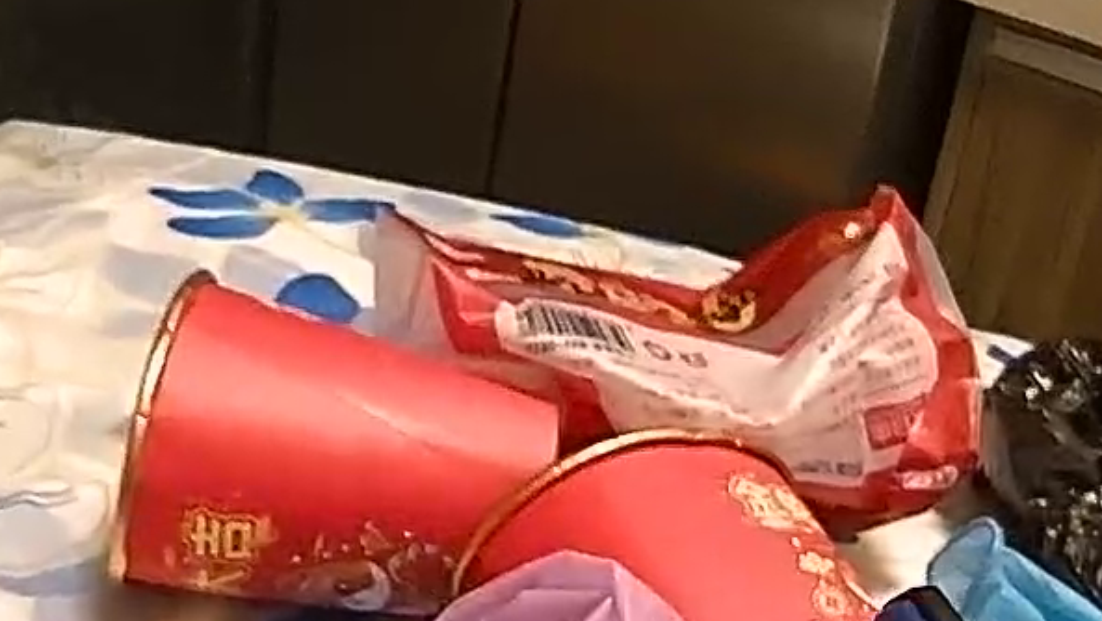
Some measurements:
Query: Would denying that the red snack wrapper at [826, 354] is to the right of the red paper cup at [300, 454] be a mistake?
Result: Yes.
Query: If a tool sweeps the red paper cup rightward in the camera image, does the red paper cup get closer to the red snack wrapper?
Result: Yes.
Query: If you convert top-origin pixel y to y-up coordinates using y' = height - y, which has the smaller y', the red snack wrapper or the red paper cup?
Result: The red paper cup.
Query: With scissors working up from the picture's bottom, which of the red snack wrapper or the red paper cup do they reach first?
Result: The red paper cup.
